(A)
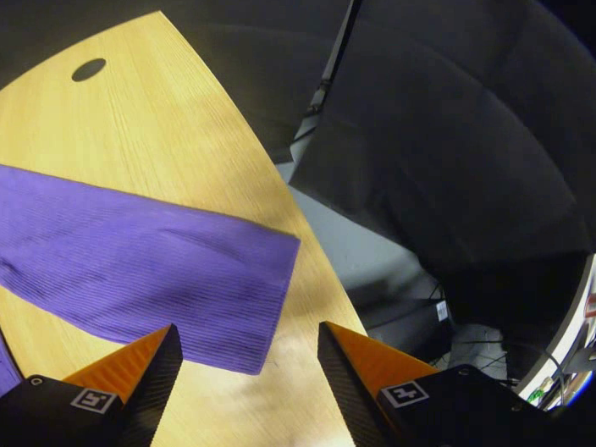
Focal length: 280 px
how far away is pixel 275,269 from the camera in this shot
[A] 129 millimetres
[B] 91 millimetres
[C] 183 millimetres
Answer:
[C] 183 millimetres
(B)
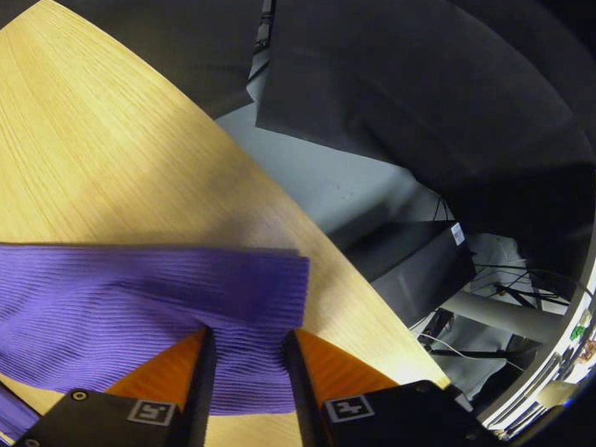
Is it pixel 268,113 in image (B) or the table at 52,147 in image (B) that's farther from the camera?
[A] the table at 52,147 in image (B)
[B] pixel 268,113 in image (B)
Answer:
[B] pixel 268,113 in image (B)
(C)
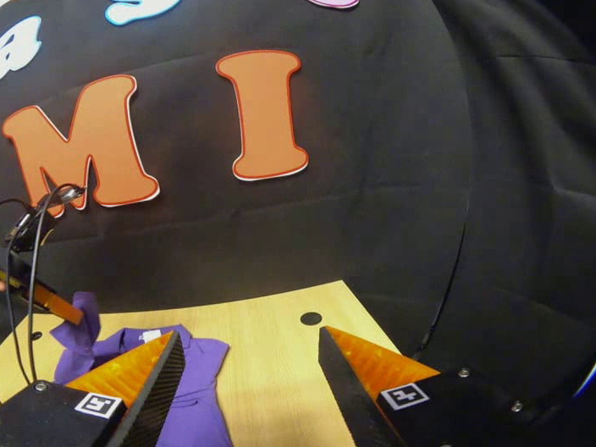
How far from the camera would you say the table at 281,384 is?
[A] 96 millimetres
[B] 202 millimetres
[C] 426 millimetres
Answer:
[C] 426 millimetres
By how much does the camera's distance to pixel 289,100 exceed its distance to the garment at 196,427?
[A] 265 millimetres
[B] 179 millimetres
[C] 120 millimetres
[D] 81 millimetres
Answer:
[B] 179 millimetres
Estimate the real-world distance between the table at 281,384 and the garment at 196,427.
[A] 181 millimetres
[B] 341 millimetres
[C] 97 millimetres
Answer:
[A] 181 millimetres
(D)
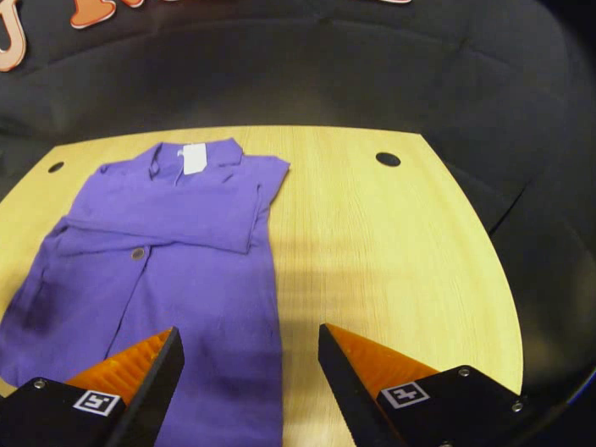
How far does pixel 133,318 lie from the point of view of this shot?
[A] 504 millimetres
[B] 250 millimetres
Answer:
[B] 250 millimetres
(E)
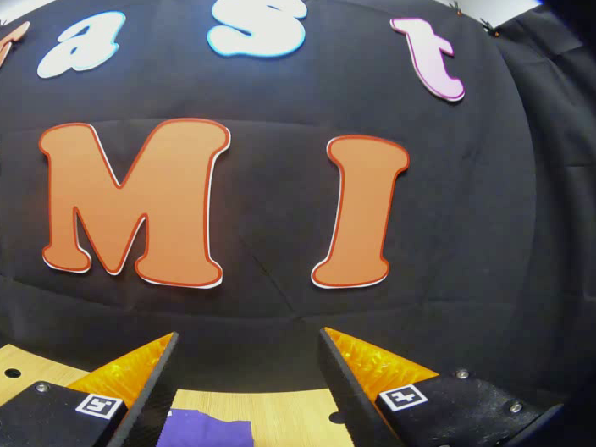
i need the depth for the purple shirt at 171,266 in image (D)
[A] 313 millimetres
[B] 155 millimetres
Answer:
[A] 313 millimetres
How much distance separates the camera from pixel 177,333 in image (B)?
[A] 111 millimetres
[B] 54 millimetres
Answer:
[A] 111 millimetres
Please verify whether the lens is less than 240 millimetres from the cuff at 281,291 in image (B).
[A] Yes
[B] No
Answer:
[A] Yes
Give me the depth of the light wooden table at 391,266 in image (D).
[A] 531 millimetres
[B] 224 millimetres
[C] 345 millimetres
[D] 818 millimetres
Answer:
[C] 345 millimetres
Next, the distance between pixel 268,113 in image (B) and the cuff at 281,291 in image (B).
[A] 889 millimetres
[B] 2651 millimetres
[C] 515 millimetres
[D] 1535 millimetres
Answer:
[A] 889 millimetres
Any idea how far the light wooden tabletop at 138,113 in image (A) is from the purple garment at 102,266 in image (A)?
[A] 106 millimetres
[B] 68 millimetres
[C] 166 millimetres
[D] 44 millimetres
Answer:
[C] 166 millimetres
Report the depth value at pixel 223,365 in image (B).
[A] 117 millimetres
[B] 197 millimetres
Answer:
[A] 117 millimetres
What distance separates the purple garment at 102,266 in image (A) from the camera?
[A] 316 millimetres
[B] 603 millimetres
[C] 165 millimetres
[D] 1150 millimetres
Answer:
[C] 165 millimetres
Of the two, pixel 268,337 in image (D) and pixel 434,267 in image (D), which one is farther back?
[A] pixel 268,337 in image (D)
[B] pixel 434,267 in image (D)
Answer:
[B] pixel 434,267 in image (D)
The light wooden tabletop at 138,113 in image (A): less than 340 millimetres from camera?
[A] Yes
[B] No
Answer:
[A] Yes
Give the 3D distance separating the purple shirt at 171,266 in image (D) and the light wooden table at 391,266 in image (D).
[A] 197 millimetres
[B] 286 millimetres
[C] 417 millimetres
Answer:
[B] 286 millimetres
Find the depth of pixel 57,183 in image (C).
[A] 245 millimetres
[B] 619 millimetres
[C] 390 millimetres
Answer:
[C] 390 millimetres
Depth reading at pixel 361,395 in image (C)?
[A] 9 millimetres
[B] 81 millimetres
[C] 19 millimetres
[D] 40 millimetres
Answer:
[B] 81 millimetres
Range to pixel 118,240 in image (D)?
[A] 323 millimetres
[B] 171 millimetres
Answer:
[A] 323 millimetres
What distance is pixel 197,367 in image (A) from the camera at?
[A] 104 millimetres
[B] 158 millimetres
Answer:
[B] 158 millimetres
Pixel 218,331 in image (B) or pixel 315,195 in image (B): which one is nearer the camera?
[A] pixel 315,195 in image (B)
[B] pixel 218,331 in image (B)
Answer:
[B] pixel 218,331 in image (B)
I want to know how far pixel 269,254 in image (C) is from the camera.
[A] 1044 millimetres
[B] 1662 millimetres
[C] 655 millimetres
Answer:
[C] 655 millimetres
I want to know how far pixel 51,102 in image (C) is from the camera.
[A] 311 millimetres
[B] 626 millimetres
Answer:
[A] 311 millimetres
